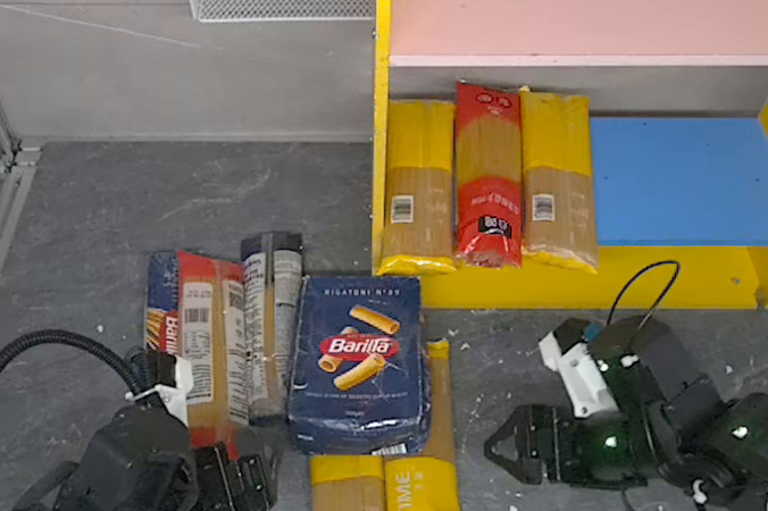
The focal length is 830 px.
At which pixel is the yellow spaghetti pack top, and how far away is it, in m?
(419, 140), 0.997 m
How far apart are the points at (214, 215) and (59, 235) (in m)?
0.209
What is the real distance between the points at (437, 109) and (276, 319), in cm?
32.7
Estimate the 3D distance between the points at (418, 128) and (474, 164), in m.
0.092
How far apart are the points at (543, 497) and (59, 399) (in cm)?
55.5
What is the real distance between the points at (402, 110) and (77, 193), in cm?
48.6
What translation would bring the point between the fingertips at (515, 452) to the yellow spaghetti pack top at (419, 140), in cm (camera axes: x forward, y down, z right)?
19.9, -31.9, -7.8
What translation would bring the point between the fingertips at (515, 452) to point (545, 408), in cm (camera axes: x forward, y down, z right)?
-8.5, -6.3, 1.1
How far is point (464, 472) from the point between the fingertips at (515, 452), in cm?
12.9
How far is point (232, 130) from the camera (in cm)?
126.0
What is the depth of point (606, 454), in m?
0.679
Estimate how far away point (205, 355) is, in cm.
94.1
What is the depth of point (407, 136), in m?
1.005
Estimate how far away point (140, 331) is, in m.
1.007
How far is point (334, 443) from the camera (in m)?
0.866
